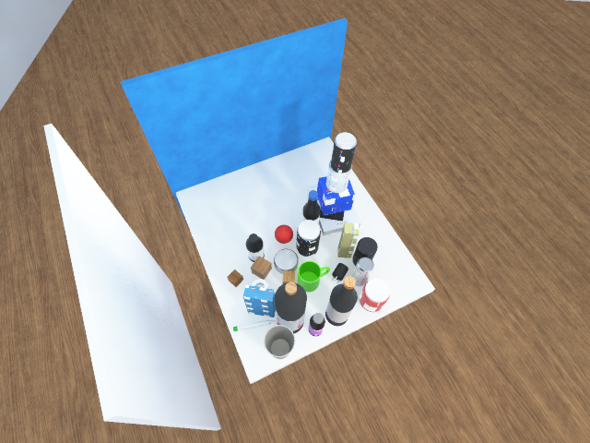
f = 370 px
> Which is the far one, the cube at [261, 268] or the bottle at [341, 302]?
the cube
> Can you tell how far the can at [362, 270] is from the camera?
1.16 m
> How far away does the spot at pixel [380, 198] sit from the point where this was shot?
2.40 m
